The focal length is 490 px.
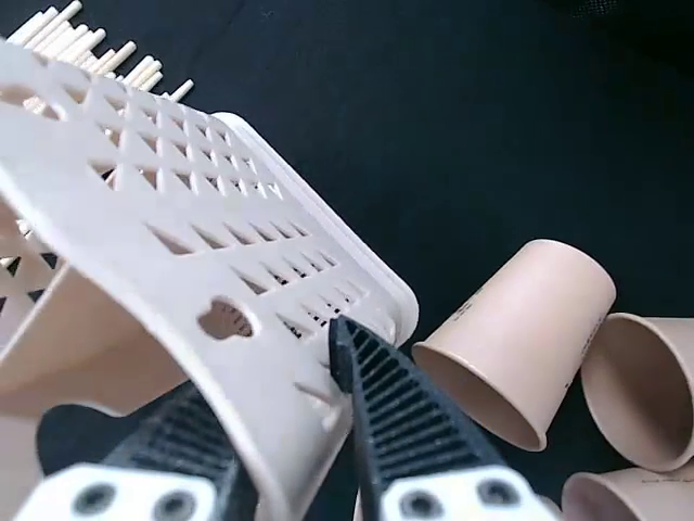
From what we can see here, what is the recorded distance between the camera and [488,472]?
0.264ft

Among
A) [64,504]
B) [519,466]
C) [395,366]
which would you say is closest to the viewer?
[64,504]

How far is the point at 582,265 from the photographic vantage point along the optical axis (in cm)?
24.7

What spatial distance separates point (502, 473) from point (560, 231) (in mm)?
244

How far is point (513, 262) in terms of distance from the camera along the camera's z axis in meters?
0.269

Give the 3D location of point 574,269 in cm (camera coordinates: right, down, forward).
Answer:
(11.6, 0.8, 24.6)

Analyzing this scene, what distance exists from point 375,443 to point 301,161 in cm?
24.0

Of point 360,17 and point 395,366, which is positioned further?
point 360,17

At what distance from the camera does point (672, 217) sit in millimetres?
293

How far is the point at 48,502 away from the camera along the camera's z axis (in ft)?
0.233

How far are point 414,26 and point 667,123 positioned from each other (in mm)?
168

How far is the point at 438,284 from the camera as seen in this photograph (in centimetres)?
29.1

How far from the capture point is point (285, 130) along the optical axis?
31.3cm

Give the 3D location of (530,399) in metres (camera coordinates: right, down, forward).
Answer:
(0.083, 0.064, 0.216)

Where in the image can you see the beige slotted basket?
(164, 217)

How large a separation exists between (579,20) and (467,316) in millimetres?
216

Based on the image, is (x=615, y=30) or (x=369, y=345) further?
(x=615, y=30)

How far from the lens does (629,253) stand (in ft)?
0.953
